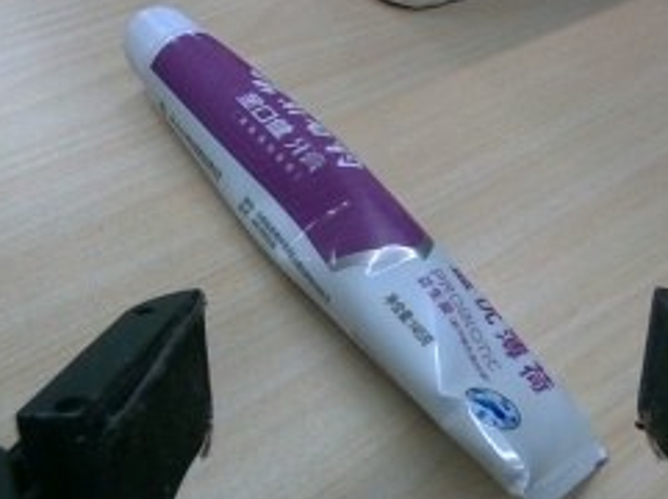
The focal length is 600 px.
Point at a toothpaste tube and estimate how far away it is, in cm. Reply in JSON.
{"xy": [347, 225], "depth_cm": 15.6}
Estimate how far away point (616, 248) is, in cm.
19.2
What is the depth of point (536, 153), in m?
0.22
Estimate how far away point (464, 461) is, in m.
0.15
